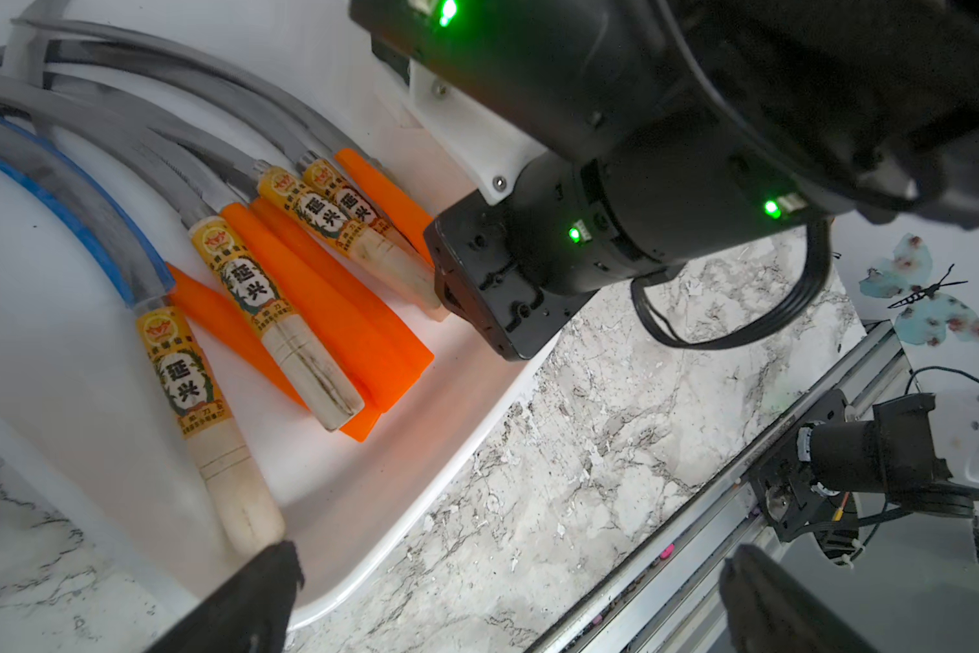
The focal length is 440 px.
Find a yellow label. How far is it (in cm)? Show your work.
Location: (193, 393)
Opposite edges: (155, 309), (207, 426)
Apparent size = sqrt((207 - 155)^2 + (426 - 309)^2) = 128 px
Physical size: about 6.3 cm
Distance from the camera = focal length * physical size / apparent size = 440 * 6.3 / 128 = 21.7 cm
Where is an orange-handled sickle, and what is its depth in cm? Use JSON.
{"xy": [210, 310], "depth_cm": 24.2}
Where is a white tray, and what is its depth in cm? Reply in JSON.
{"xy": [3, 318], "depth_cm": 21.4}
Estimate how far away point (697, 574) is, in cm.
8.9
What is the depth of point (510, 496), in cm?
31.2
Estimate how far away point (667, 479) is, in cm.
38.0
